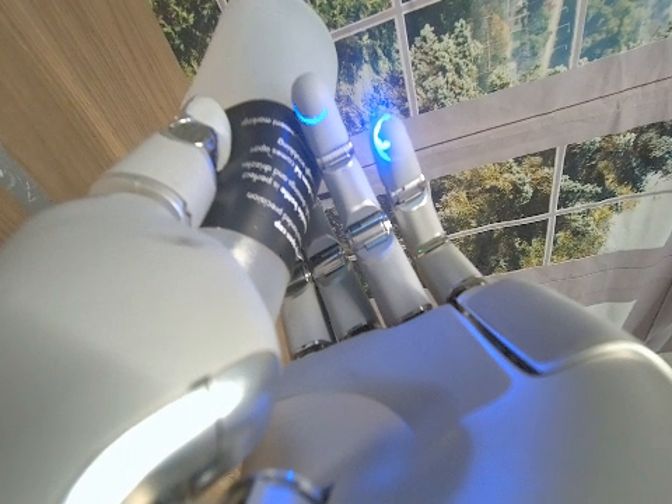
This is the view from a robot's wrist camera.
### Measure how much further back point (352, 38) is relative to point (13, 146).
A) 22.2 cm
B) 14.9 cm
B

### Need to know the nearer one: point (24, 163) or point (80, 149).
A) point (24, 163)
B) point (80, 149)
A

### Point (135, 44): more than 79 cm from the lens or not?
A) No
B) Yes
A

### How far away does point (646, 126) sit from the point where this was shot?
A) 41.0 cm
B) 58.9 cm
C) 84.4 cm
A

### What's the camera's distance to point (489, 192)?
A) 49.9 cm
B) 84.2 cm
A

